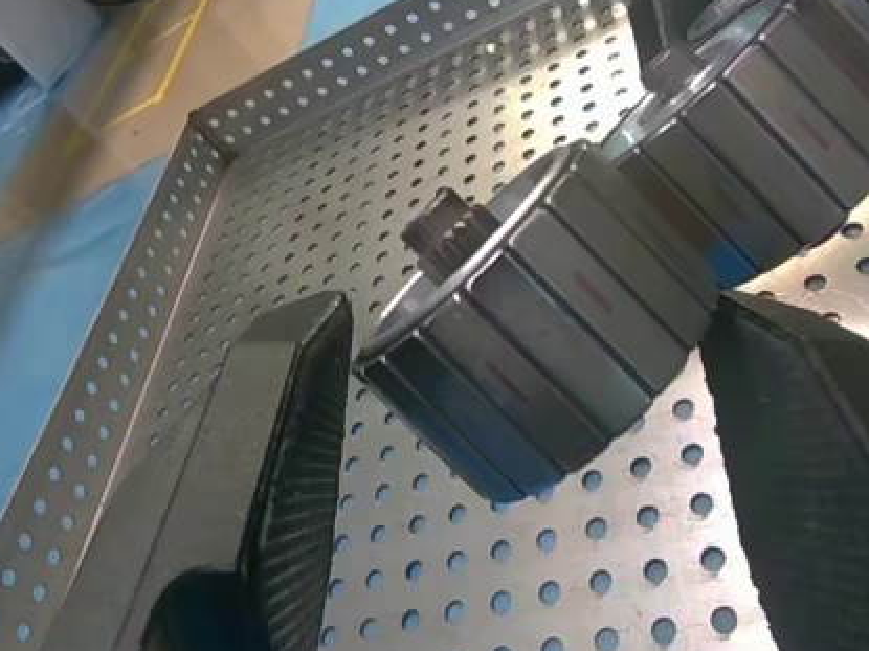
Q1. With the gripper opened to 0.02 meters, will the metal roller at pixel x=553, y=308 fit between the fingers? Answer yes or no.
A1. No.

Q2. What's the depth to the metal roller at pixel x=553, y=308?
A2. 82 millimeters.

